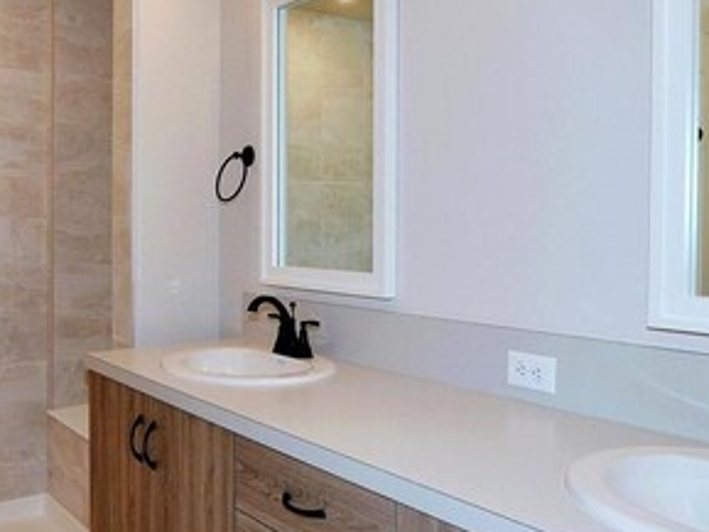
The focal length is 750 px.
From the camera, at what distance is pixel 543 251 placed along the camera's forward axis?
1614mm

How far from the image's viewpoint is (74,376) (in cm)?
320

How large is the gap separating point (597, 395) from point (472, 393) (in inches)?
11.7

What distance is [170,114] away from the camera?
2512mm

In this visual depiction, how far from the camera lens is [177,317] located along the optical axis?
2.54 meters

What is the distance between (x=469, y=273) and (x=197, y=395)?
2.23 feet

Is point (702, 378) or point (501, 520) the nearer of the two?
point (501, 520)

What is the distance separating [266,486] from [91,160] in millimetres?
2208

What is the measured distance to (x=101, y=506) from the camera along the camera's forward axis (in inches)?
81.8

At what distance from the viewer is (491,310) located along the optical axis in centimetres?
172

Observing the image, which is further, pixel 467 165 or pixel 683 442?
pixel 467 165

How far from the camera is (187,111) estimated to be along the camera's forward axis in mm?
2554

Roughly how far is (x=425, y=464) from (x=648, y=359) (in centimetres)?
51

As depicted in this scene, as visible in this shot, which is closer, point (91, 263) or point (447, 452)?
point (447, 452)

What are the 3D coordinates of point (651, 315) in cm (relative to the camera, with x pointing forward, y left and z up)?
(143, -54, -9)

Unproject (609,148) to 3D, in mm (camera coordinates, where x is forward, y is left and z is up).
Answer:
(1497, -488, 227)

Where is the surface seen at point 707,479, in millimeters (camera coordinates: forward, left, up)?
(1206, -542, -331)

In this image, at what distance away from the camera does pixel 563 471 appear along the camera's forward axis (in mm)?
1172

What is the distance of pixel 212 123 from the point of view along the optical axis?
8.58 ft

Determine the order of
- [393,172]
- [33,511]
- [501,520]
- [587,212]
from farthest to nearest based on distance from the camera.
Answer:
[33,511] → [393,172] → [587,212] → [501,520]

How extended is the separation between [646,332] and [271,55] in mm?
1477

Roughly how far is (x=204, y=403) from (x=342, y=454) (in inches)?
17.4

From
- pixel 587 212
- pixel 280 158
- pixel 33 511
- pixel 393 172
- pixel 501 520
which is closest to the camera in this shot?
pixel 501 520
